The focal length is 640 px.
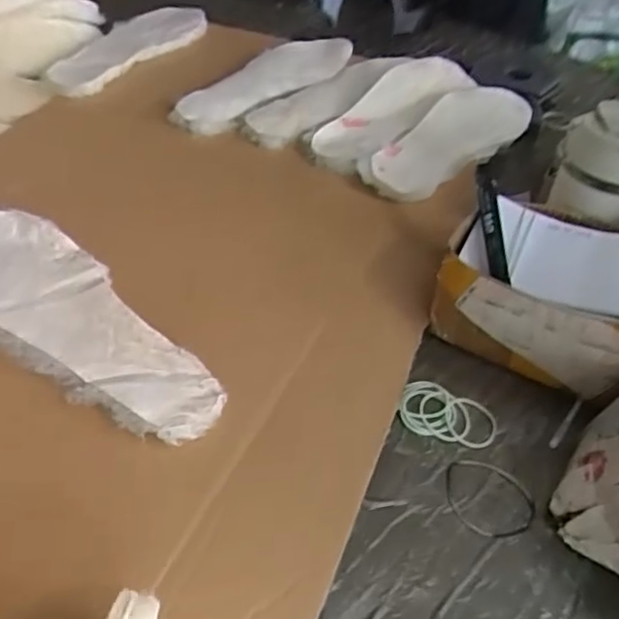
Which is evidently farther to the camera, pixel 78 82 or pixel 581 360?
pixel 78 82

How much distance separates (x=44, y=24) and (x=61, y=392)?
615 mm

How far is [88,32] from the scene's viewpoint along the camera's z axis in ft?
2.855

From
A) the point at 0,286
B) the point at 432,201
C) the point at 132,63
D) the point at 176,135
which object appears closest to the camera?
the point at 0,286

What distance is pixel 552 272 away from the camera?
1.704ft

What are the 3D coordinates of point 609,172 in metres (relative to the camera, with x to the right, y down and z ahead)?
(0.249, -0.114, 0.528)

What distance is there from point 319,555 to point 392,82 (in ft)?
1.882

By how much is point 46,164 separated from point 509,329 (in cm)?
50.2

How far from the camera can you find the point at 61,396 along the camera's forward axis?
1.473 feet

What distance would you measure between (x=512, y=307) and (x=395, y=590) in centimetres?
21.7

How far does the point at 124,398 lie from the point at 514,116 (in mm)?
573

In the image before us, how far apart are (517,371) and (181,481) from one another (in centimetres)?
28.4

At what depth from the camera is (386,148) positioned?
68.2 cm

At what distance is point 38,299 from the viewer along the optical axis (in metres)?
0.502

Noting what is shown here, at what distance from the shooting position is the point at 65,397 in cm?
44.8

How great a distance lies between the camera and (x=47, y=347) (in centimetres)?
46.9

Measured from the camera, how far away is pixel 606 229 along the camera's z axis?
536 millimetres

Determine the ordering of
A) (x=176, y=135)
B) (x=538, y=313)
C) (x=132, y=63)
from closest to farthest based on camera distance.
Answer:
(x=538, y=313)
(x=176, y=135)
(x=132, y=63)

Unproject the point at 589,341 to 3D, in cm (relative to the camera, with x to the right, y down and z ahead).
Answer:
(20.1, 2.3, 45.5)

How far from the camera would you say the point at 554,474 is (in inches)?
17.91

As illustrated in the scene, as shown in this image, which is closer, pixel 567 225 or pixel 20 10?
pixel 567 225

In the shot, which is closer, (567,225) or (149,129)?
(567,225)

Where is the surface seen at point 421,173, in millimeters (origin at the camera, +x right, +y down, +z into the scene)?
(117, -143, 664)
